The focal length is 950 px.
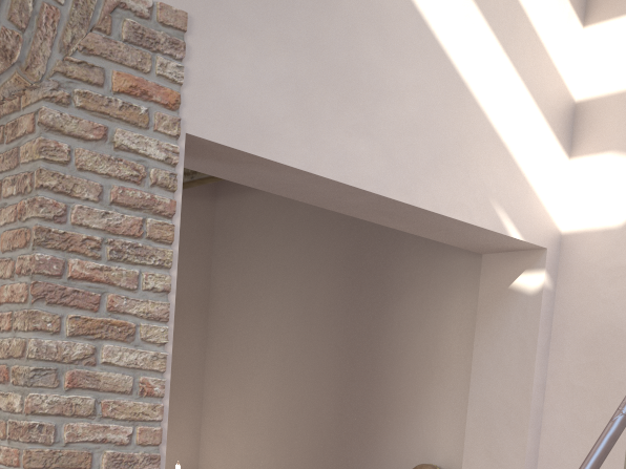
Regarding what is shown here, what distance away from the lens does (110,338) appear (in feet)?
9.78

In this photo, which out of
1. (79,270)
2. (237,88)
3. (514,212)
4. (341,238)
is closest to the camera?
(79,270)

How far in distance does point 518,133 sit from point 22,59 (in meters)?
2.06

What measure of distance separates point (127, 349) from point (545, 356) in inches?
79.9

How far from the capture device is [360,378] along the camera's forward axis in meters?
5.25

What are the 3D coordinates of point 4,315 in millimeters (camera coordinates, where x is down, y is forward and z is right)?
(247, 3008, -914)

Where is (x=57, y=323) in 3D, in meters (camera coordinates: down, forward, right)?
(0.26, 2.88, -0.73)

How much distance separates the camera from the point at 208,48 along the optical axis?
3.32 metres

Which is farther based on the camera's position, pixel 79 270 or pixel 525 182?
pixel 525 182

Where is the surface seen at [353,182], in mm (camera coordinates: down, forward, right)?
(-178, 3636, 148)

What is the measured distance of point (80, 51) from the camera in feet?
10.00

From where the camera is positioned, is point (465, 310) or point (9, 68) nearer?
point (9, 68)

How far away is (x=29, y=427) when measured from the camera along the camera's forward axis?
279 cm

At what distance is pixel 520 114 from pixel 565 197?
0.43 metres

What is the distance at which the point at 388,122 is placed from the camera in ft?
12.3

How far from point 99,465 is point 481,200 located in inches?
76.4

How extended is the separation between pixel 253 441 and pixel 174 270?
301 cm

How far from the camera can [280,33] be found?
3.50 meters

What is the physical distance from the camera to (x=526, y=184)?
422 centimetres

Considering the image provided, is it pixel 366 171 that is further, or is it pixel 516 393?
pixel 516 393

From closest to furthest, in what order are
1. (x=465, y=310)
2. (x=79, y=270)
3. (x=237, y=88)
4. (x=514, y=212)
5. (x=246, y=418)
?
(x=79, y=270), (x=237, y=88), (x=514, y=212), (x=465, y=310), (x=246, y=418)

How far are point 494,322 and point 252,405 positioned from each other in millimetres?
2100

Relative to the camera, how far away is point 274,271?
6.07 metres
